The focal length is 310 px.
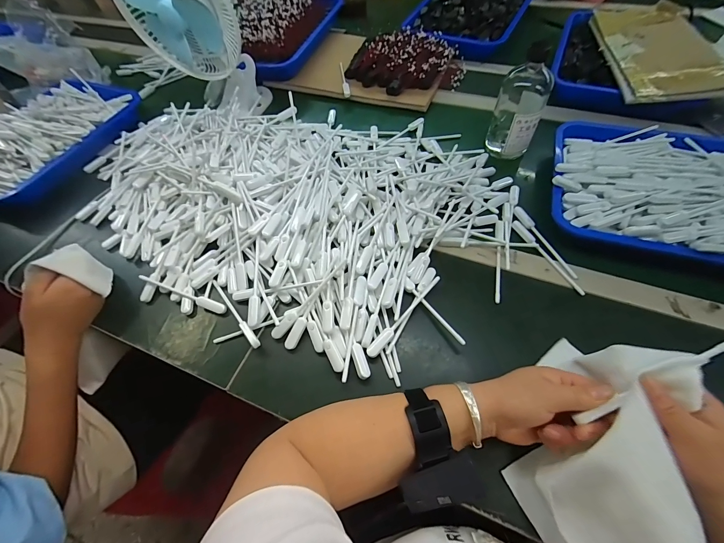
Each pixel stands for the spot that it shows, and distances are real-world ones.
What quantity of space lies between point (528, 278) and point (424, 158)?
29.1 cm

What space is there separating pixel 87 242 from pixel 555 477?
0.757 meters

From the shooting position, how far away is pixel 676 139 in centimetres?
50.9

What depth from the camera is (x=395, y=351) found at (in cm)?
40.2

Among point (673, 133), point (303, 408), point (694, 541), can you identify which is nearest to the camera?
point (694, 541)

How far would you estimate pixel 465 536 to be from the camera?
0.266 metres

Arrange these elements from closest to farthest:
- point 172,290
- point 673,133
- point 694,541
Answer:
point 694,541, point 172,290, point 673,133

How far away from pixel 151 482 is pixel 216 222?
0.614 meters

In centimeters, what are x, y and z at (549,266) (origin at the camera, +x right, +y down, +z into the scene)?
(27.2, -0.7, 45.4)

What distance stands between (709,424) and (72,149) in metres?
0.998

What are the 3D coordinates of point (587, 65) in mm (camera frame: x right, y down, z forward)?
(460, -422, 639)

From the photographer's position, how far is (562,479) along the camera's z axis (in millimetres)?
292

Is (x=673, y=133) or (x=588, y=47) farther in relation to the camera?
(x=588, y=47)

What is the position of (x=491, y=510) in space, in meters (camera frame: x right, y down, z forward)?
(0.131, 0.243, 0.318)

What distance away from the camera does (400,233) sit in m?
0.460

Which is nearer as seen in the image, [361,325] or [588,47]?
[361,325]

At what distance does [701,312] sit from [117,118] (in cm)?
108.6

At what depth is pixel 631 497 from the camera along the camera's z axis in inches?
9.68

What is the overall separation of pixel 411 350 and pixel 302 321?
148 millimetres

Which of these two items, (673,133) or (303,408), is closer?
(303,408)

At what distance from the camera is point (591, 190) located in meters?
0.468

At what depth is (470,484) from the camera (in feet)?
1.087

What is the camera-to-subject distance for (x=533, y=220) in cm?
49.3
